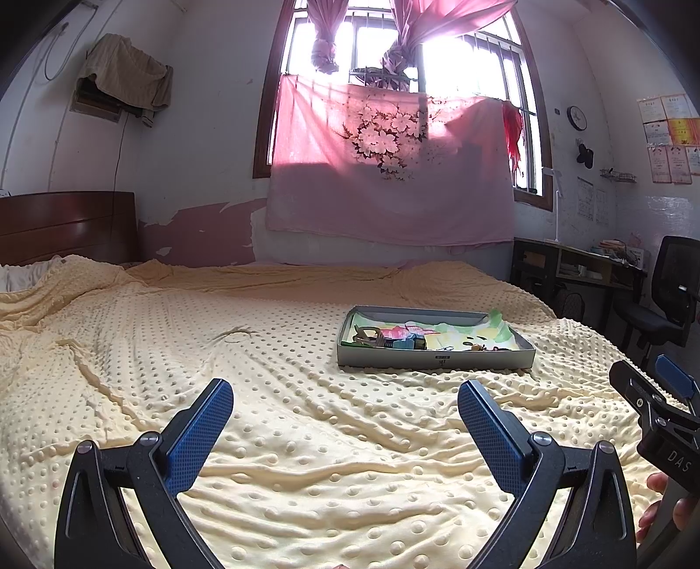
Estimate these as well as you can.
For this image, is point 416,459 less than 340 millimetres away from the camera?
Yes.
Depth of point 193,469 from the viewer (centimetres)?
It's roughly 6.7 centimetres from the lens.
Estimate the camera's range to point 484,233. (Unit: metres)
1.233 metres, roughly.
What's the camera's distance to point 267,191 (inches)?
Maybe 49.8 inches.
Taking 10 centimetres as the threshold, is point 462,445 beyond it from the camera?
Yes.
